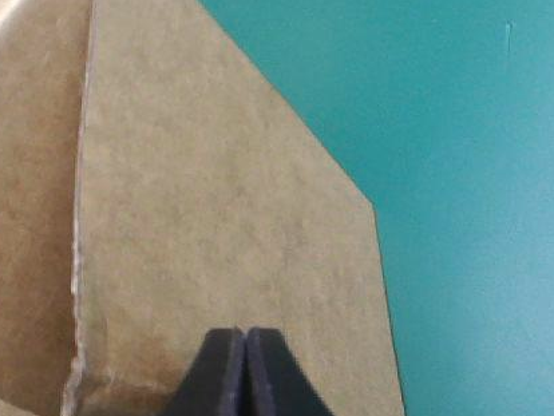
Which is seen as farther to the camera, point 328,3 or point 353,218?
point 328,3

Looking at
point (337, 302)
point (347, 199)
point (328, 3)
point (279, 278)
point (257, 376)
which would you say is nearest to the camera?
point (257, 376)

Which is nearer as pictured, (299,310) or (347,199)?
(299,310)

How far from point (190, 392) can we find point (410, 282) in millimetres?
190

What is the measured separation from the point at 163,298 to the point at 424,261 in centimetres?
16.8

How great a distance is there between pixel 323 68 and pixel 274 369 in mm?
245

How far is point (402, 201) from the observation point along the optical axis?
11.23 inches

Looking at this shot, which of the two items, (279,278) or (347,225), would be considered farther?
(347,225)

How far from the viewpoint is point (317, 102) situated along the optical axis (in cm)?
32.1

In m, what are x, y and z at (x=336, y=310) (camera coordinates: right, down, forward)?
(0.019, 0.033, 0.211)

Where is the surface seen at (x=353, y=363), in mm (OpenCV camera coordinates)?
(25, 50, 216)

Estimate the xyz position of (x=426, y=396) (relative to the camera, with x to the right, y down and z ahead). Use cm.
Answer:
(5.6, 7.1, 25.4)

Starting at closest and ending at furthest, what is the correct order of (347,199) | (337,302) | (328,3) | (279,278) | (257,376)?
(257,376)
(279,278)
(337,302)
(347,199)
(328,3)

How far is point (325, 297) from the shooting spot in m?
0.205

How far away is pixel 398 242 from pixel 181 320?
0.546ft

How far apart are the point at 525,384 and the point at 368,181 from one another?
103 millimetres

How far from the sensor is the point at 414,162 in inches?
11.37

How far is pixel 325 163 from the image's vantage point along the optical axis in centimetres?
24.2

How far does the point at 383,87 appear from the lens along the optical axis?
30.8 cm

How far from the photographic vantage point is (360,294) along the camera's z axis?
24.0 centimetres

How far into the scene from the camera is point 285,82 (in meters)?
0.333

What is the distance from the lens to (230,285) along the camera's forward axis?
0.493 feet

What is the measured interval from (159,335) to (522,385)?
167 mm
